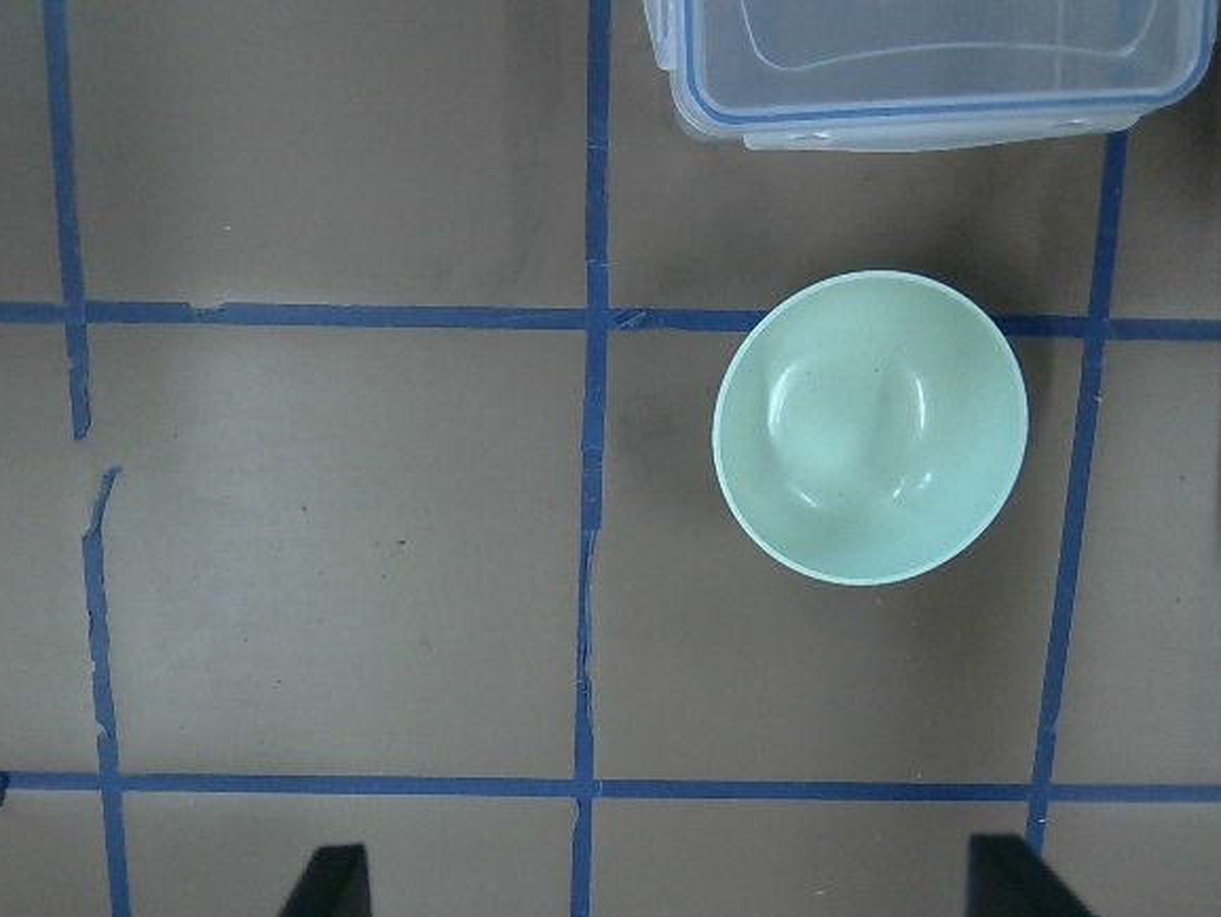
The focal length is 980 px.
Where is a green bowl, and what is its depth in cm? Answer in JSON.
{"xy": [869, 427], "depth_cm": 47.1}
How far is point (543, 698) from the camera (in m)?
0.500
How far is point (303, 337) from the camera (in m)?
0.463
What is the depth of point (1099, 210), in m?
0.455
